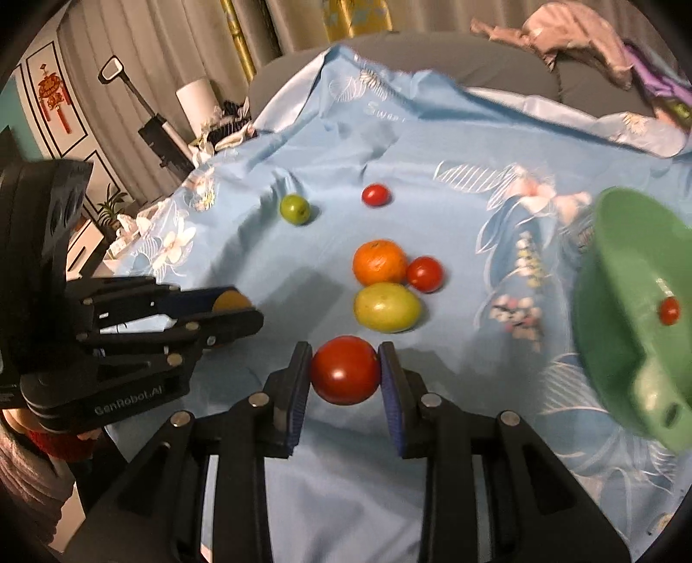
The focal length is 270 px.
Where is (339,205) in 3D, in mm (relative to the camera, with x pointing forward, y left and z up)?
(297, 9, 90)

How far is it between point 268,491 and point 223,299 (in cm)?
12.6

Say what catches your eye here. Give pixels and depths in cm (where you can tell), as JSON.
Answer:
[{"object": "green bowl", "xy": [623, 303]}, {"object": "big tomato", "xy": [345, 370], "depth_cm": 10.3}]

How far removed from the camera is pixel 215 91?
90.2 cm

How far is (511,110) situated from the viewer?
13.69 inches

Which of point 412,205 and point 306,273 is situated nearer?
point 306,273

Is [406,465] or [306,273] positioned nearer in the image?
[406,465]

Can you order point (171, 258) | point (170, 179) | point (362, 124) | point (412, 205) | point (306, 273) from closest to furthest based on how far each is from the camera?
point (306, 273) → point (412, 205) → point (171, 258) → point (362, 124) → point (170, 179)

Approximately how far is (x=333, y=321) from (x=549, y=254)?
19.3 cm

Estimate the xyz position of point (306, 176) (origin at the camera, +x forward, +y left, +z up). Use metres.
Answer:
(0.319, 0.053, 0.137)

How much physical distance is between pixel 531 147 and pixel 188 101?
124.0cm

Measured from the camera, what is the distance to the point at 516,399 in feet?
0.360

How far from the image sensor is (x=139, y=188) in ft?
5.350

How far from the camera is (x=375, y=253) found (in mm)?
191

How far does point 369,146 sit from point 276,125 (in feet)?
1.274

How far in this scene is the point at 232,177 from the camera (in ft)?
1.327

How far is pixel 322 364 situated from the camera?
0.352ft

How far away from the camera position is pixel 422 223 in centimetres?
25.0
